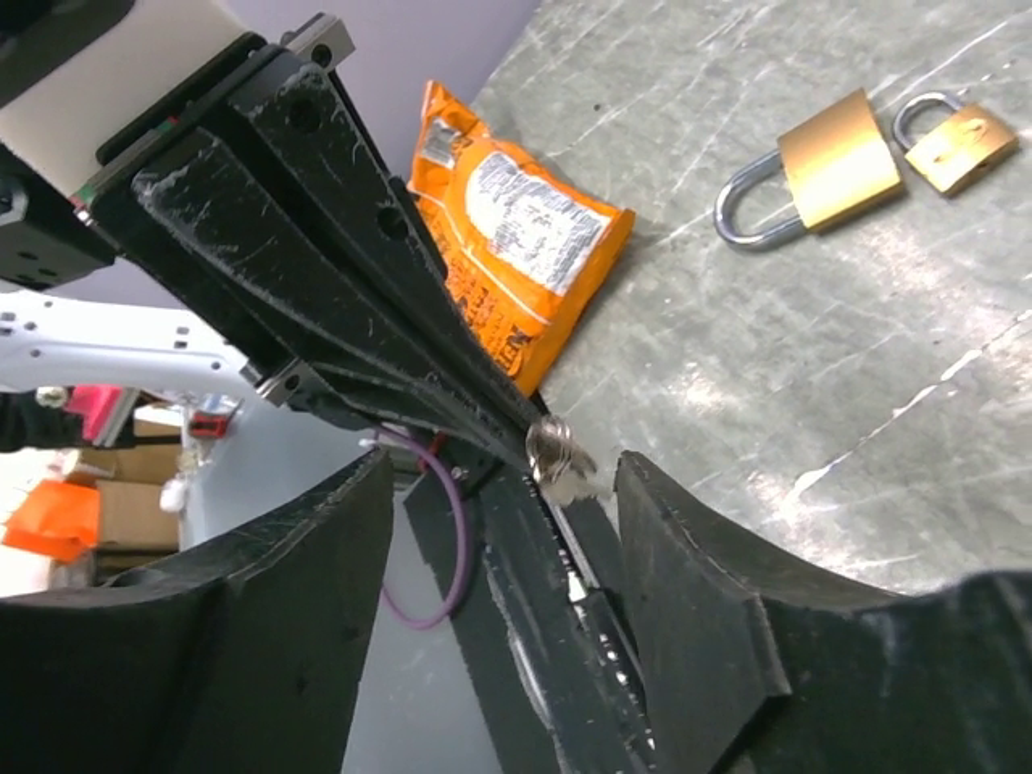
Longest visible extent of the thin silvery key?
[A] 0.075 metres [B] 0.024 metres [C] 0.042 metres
B
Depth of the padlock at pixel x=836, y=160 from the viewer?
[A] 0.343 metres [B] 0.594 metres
A
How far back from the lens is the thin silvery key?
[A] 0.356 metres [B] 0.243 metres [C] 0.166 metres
C
